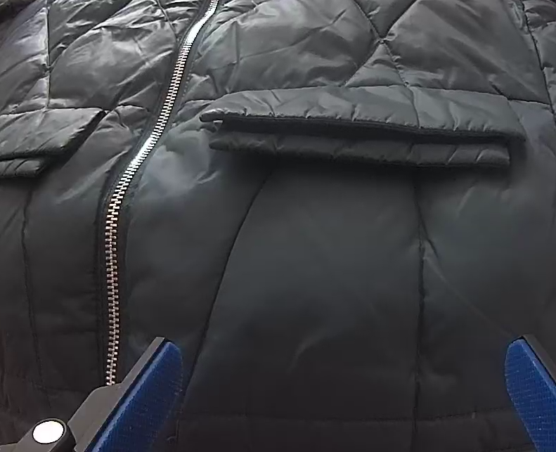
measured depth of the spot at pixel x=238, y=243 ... 6 inches
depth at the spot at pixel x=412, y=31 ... 8 inches
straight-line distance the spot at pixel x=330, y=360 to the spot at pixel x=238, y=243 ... 2 inches
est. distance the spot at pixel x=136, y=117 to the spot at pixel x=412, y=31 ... 6 inches
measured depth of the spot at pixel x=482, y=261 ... 6 inches
